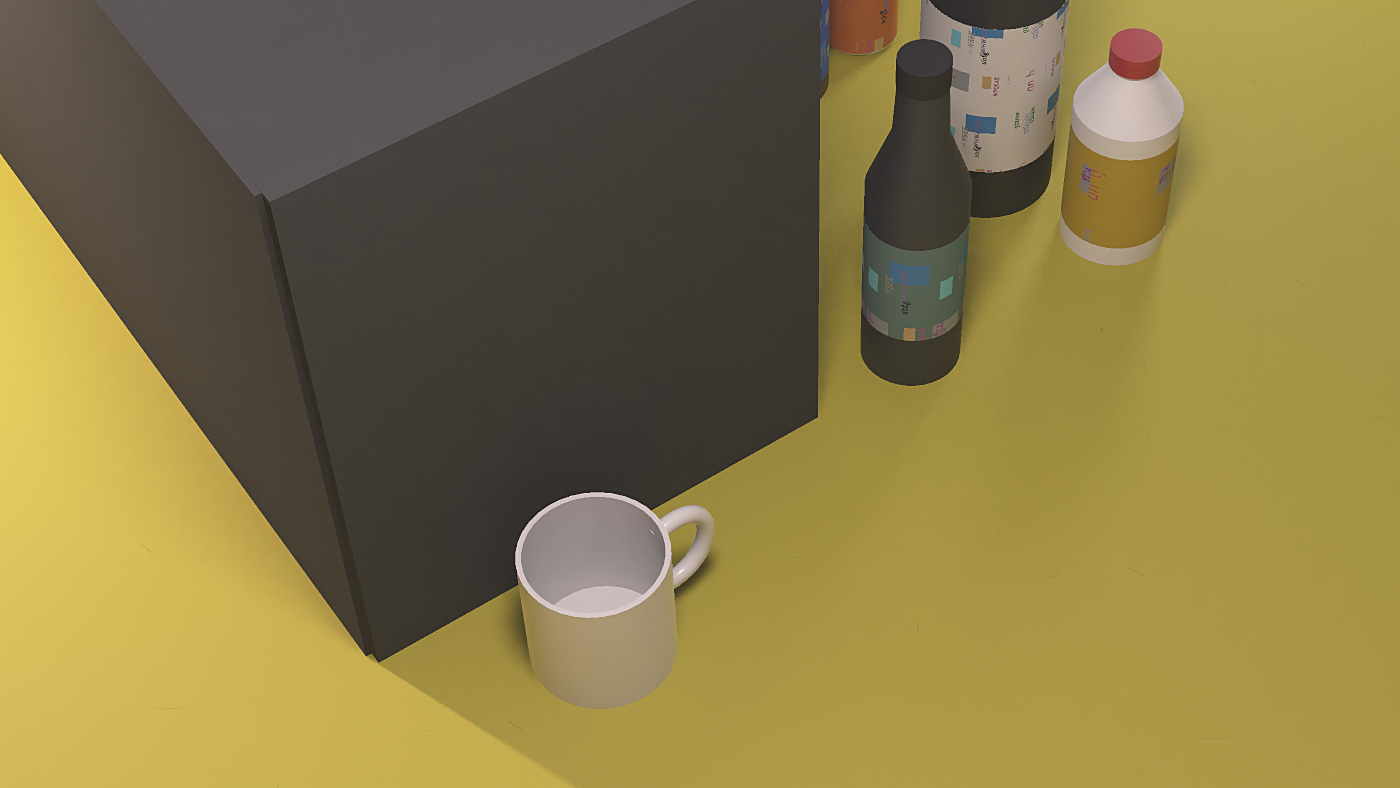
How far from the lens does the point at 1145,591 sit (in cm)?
133.0

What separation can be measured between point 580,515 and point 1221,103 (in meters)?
0.562

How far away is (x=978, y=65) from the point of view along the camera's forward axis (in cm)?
142.6

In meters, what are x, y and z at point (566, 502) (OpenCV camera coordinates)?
(-0.071, 0.057, 1.276)

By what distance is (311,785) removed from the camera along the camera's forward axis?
1266 millimetres

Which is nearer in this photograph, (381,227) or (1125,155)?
(381,227)

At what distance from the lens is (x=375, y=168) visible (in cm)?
107.2

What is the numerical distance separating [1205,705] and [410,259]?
1.604ft

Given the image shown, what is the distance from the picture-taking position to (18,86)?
1417 mm

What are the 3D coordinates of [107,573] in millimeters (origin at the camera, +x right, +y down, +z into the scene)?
(-334, 101, 1361)

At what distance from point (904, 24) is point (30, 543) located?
26.60 inches

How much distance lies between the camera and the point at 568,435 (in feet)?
4.214

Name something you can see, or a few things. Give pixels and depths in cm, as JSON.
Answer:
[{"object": "bottle", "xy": [1121, 154], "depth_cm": 142.0}]

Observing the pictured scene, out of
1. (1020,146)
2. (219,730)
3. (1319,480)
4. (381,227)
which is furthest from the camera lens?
(1020,146)

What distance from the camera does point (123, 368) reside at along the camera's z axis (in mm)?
1462

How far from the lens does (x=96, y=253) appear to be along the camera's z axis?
145.3cm

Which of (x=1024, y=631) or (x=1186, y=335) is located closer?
(x=1024, y=631)

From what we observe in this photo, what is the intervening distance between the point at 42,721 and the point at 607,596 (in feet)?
1.022
